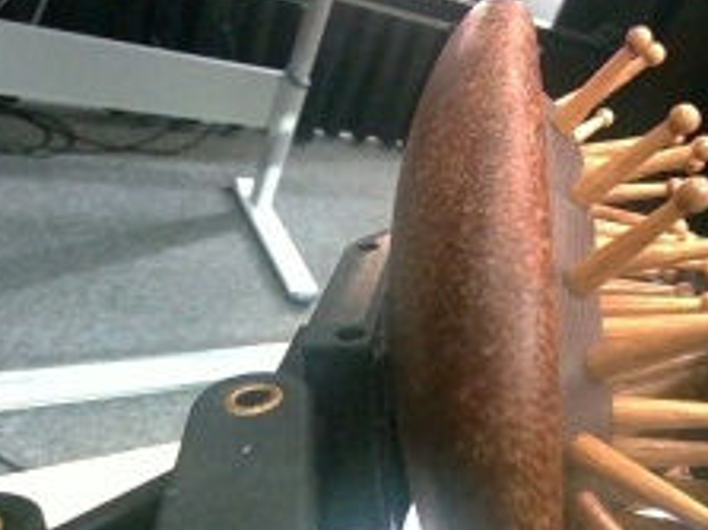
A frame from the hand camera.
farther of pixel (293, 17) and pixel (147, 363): Pixel (293, 17).
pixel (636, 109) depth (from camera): 1.35 meters.
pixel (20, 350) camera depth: 1.33 meters.
